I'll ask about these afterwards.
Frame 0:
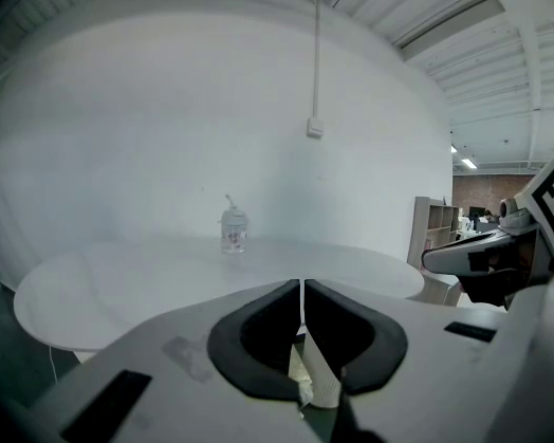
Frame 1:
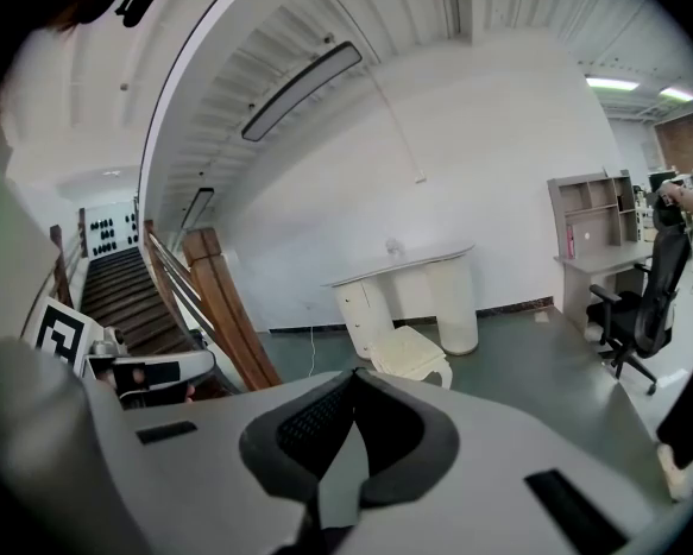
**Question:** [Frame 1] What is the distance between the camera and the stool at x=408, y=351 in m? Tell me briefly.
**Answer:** 0.789 meters.

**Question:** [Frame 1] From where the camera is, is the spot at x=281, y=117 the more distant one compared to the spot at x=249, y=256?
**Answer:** no

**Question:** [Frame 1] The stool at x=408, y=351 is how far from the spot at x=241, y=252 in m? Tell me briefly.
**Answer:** Straight line: 3.029 meters.

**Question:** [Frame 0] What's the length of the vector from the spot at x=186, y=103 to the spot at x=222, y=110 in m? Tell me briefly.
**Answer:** About 0.179 meters apart.

